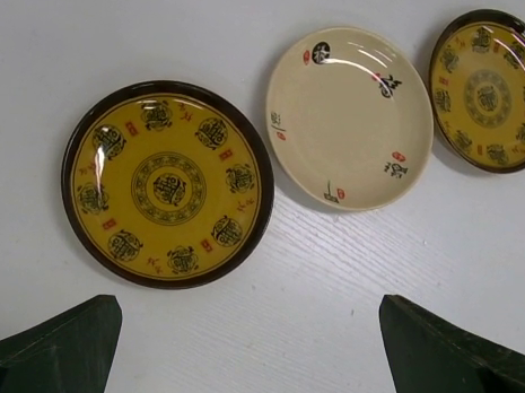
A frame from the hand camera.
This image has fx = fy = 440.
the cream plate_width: 14.9 centimetres
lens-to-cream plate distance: 36.8 centimetres
